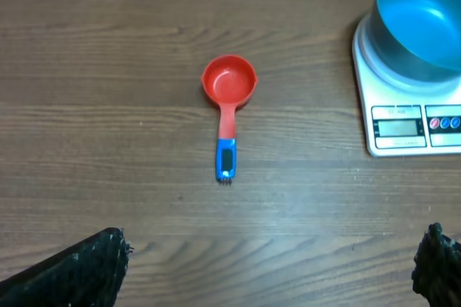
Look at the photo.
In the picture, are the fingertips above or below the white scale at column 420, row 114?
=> The fingertips appear below the white scale at column 420, row 114 in the picture.
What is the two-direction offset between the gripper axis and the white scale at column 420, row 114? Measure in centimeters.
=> The alignment correction needed for the white scale at column 420, row 114 in the end effector's frame is 18.4 centimeters to the right and 7.4 centimeters down.
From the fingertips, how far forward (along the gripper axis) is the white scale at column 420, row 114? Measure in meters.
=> The forward offset of the white scale at column 420, row 114 from the gripper's fingertips along the gripper's pointing direction is 0.296 meters.
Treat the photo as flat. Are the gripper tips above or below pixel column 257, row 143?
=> The gripper tips appear below pixel column 257, row 143 in the photo.
